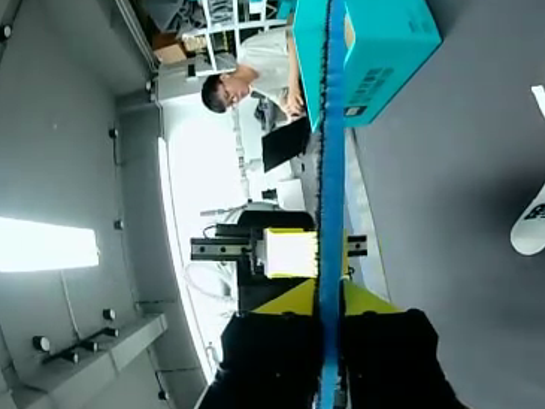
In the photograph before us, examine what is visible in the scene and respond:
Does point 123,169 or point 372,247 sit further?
point 123,169

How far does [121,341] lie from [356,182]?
361.7 cm

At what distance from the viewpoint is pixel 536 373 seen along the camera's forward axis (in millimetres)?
262

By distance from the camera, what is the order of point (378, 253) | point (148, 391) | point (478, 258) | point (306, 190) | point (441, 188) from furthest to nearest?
1. point (148, 391)
2. point (306, 190)
3. point (378, 253)
4. point (441, 188)
5. point (478, 258)

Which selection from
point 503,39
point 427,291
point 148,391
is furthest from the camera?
point 148,391

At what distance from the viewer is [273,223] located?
0.802 feet

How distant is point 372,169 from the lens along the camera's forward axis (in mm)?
746

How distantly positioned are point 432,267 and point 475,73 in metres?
0.372

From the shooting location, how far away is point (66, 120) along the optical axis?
3.333m

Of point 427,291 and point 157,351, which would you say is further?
point 157,351

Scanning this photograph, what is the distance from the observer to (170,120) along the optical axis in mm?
4840

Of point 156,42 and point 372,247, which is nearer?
point 372,247

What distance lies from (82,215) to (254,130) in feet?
8.955

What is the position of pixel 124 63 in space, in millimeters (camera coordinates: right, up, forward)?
(-2393, 2051, 4138)

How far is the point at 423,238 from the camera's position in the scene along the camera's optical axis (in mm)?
552

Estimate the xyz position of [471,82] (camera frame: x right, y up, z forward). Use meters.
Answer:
(0.254, 0.155, 0.325)

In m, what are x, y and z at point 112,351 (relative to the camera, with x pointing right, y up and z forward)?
(-1.845, -1.663, 2.920)

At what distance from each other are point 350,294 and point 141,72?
5.411m

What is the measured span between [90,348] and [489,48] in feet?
12.533

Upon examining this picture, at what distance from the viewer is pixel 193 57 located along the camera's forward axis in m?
4.781

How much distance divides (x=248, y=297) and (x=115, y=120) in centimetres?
556.0

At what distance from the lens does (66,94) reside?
328.6 centimetres

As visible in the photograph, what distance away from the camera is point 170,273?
4789mm
